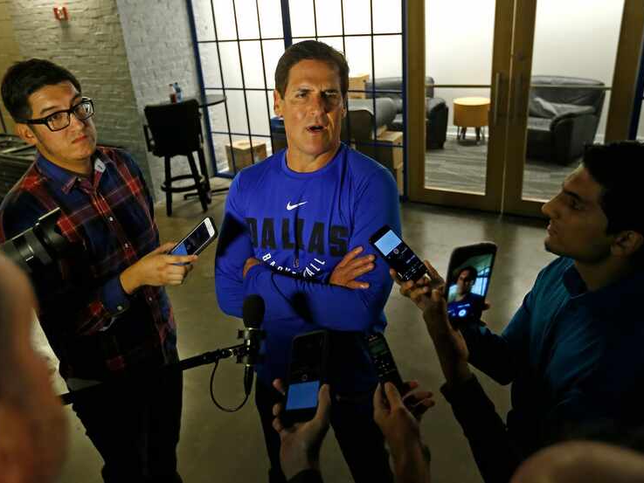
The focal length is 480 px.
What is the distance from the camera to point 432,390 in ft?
7.68

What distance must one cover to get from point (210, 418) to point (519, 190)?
307cm

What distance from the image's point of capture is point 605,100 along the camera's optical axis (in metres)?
5.65

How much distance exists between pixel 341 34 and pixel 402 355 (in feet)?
9.82

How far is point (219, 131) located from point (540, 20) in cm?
400

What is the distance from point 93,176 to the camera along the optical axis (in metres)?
1.46

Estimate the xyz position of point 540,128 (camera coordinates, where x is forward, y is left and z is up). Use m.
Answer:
(5.33, -2.41, 1.25)

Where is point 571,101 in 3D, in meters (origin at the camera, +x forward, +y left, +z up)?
(5.38, -2.77, 1.56)

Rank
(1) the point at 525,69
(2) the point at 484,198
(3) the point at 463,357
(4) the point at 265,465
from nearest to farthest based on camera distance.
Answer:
(3) the point at 463,357 < (4) the point at 265,465 < (1) the point at 525,69 < (2) the point at 484,198

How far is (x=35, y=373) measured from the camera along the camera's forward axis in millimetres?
336

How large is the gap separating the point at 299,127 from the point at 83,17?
407 centimetres

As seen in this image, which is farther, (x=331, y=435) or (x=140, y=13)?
(x=140, y=13)

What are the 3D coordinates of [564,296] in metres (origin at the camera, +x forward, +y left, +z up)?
(1.16, -0.58, -0.13)

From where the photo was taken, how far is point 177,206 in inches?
193

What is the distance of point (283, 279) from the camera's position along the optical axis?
4.22ft

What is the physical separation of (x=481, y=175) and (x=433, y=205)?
1027 mm

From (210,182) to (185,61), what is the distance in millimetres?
1325

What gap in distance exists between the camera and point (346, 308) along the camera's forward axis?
4.16ft

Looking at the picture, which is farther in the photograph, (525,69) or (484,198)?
(484,198)

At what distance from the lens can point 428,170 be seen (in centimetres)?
544

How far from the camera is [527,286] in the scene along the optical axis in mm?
3194

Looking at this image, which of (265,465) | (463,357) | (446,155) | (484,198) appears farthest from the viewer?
(446,155)

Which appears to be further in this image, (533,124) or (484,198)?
(533,124)
